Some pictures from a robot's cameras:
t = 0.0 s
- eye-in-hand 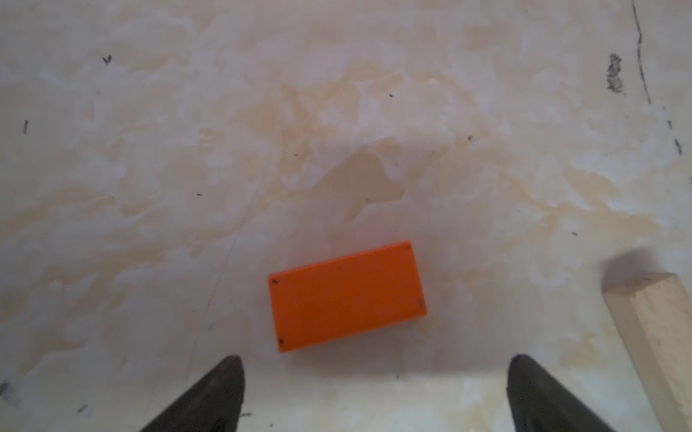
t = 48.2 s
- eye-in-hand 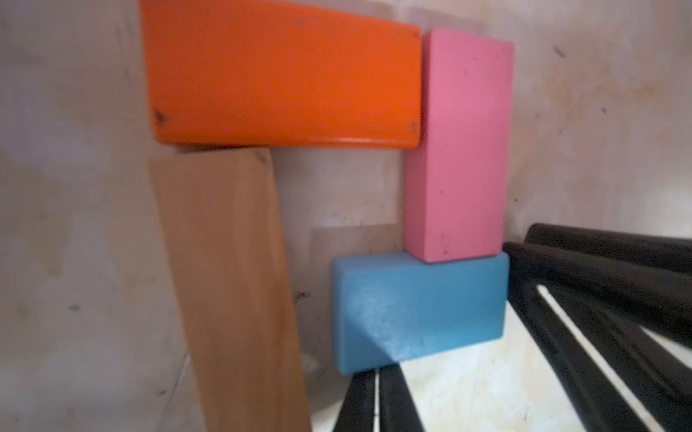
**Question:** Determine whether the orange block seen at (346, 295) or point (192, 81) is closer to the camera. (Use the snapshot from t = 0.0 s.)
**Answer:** The orange block seen at (346, 295).

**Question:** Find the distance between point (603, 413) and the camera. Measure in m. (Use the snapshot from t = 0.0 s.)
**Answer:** About 0.115 metres.

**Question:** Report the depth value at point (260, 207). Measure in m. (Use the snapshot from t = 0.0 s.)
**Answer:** About 0.142 metres.

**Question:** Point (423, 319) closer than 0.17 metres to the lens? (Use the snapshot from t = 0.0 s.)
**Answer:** Yes.

